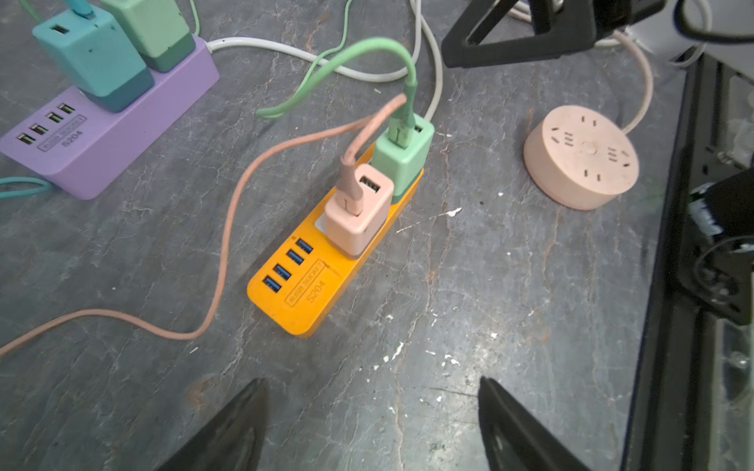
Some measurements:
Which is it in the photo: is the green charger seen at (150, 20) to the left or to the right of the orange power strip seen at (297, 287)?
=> left
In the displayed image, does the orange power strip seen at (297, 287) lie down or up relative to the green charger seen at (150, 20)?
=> down
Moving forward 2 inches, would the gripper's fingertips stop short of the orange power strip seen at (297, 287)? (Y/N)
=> Y
